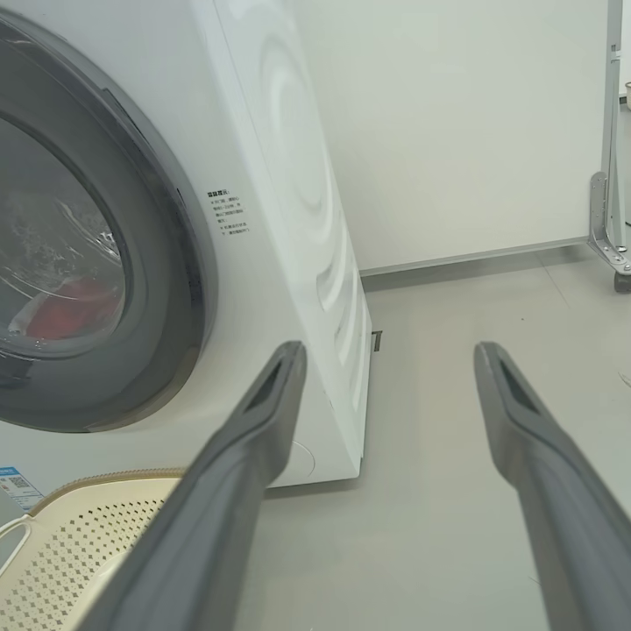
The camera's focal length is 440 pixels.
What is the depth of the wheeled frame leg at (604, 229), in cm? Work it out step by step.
Real size ≈ 26.3 cm
Endpoints: (590, 186), (625, 292)
Size in pixels = sqrt((625 - 590)^2 + (292 - 186)^2) = 112 px
Distance = focal length * real size / size in pixels = 440 * 26.3 / 112 = 103.3 cm
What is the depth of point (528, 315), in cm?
99.1
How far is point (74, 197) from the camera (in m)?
0.471
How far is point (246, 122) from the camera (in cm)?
41.6
